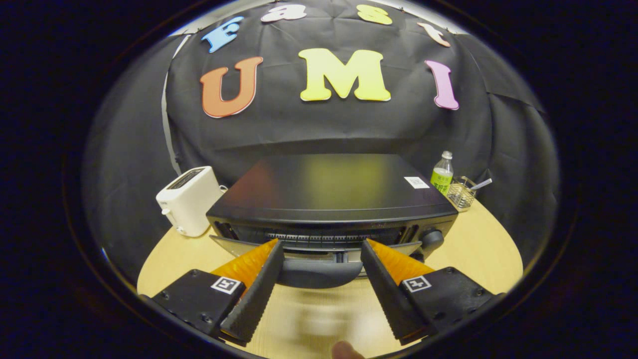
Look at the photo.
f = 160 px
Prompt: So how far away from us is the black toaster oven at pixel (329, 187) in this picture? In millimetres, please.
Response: 212

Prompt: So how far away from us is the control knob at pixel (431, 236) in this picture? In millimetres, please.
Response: 157

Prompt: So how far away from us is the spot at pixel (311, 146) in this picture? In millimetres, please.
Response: 552

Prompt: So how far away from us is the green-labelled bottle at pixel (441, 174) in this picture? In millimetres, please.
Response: 337

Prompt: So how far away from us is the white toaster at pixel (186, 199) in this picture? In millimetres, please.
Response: 301

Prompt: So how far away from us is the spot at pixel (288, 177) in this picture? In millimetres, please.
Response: 242

